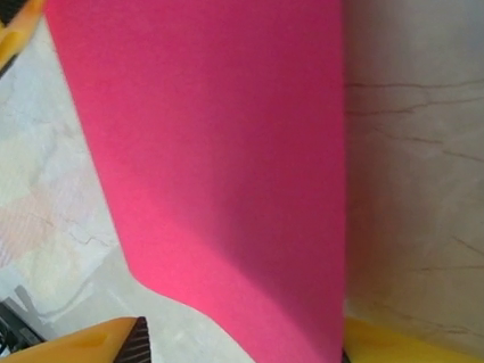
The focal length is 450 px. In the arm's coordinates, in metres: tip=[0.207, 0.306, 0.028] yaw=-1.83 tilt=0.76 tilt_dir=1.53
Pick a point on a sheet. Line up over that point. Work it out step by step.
Sheet: pixel (216, 101)
Spot straight below the gripper: (274, 295)
Error right in the image ≈ -0.019 m
Error up in the image ≈ 0.043 m
Image right, in the arm's axes = (cos(yaw), sin(yaw)) = (cos(-1.83), sin(-1.83)) = (-0.256, -0.967)
Image up, in the arm's axes = (-sin(yaw), cos(yaw)) = (0.967, -0.256)
Move = error right × image right + error up × image up = -0.019 × (-0.256, -0.967) + 0.043 × (0.967, -0.256) = (0.046, 0.007) m
Target = tip + move = (0.207, 0.306) + (0.046, 0.007) = (0.253, 0.313) m
Distance to move = √(0.046² + 0.007²) = 0.047 m
Lined up before moving (within 0.02 m)? 0.047 ≥ 0.02, so no
